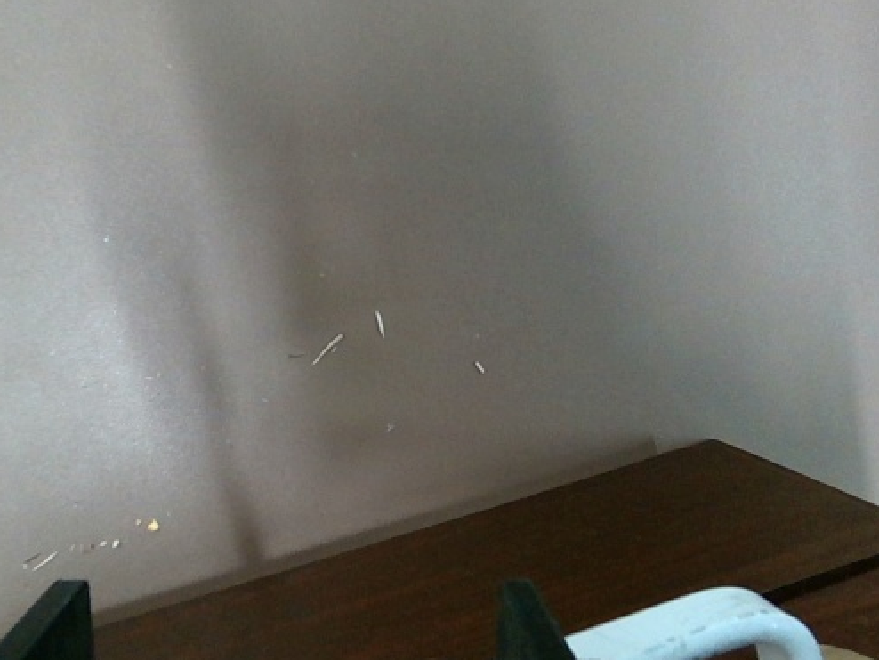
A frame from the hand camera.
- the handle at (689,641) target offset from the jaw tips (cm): 8.7 right; 0.3 down; 1.5 back
